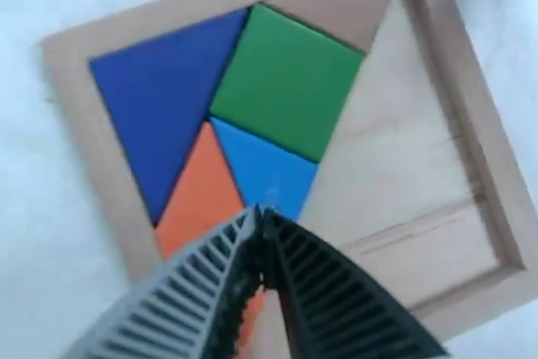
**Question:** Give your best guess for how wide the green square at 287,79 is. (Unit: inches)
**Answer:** 1.4 inches.

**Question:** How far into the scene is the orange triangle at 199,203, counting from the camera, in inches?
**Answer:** 5.6 inches.

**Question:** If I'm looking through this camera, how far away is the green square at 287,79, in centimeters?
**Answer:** 14.9 centimeters.

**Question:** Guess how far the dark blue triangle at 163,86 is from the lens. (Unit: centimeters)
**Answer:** 14.4 centimeters.

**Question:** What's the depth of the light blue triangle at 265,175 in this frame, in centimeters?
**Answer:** 14.6 centimeters.

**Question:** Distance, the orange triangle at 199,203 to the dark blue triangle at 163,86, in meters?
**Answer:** 0.035 meters.

